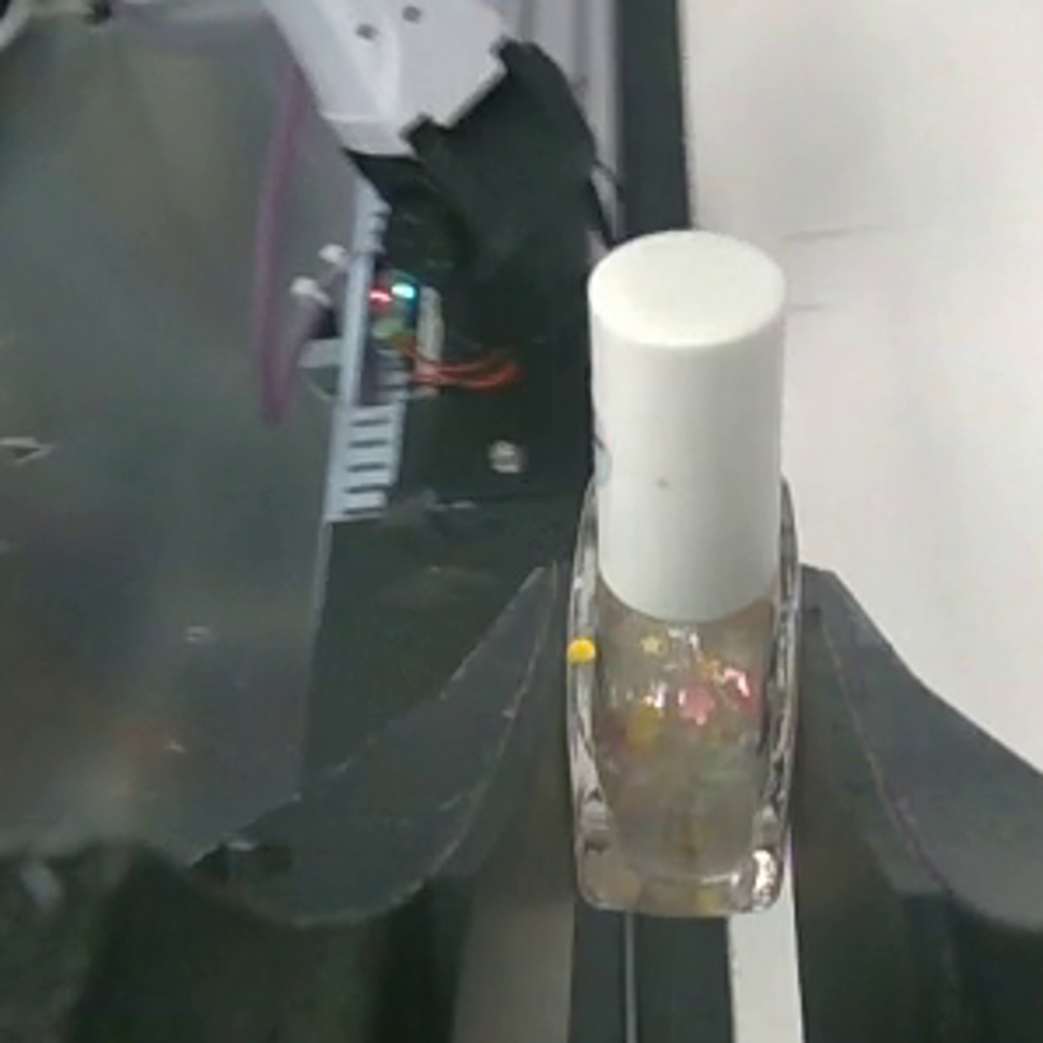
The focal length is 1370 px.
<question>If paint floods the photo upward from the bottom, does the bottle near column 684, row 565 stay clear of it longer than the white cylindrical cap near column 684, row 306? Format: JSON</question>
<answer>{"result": "no"}</answer>
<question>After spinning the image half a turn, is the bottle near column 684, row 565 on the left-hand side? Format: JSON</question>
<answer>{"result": "yes"}</answer>
